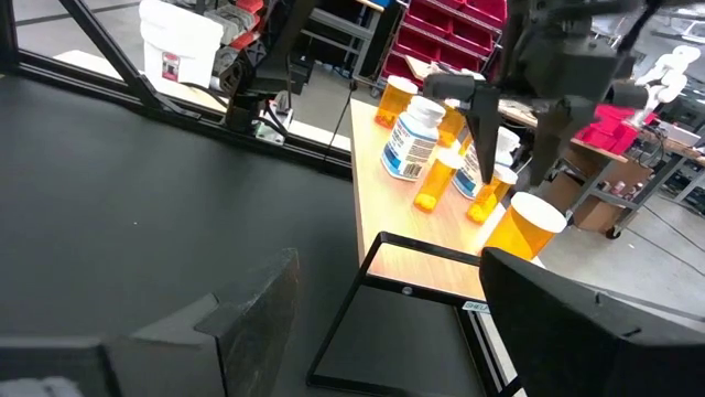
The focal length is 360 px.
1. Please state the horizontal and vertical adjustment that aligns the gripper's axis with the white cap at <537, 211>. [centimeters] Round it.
right: 14 centimeters / down: 6 centimeters
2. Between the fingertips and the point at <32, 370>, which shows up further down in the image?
the point at <32, 370>
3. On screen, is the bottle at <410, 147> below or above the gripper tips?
above
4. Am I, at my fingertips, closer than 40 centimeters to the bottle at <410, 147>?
yep
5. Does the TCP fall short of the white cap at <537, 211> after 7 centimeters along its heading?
yep
